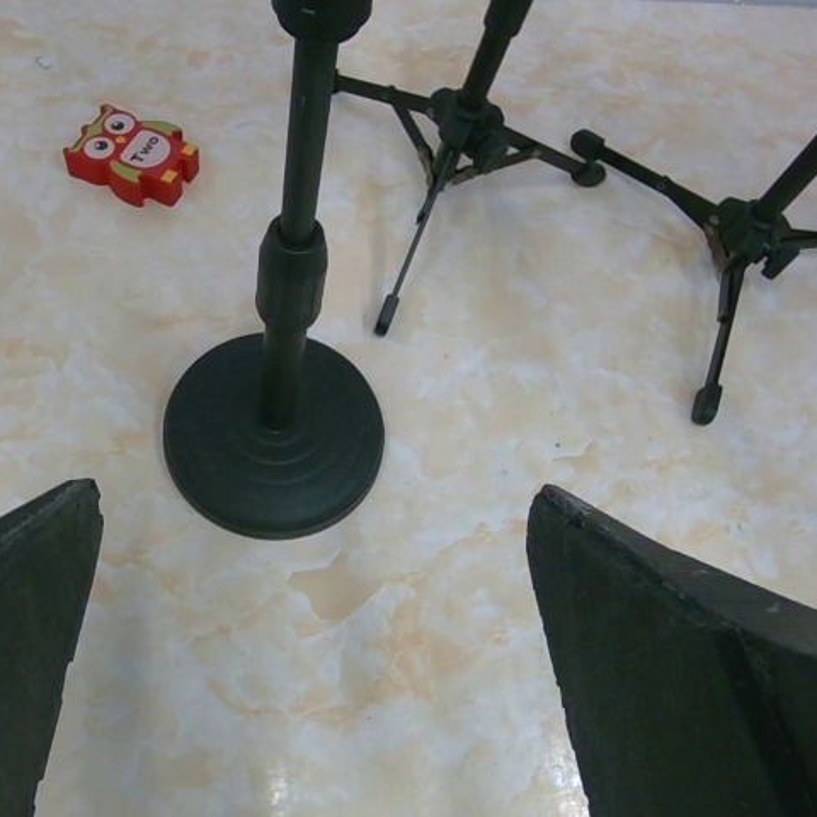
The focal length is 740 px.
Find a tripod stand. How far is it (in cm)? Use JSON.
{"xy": [462, 111], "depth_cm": 40.7}
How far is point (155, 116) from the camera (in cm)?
47.5
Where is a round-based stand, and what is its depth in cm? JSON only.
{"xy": [271, 484], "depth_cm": 34.6}
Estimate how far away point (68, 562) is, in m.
0.13
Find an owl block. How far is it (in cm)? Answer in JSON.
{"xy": [131, 154], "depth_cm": 43.3}
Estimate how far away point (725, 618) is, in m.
0.08
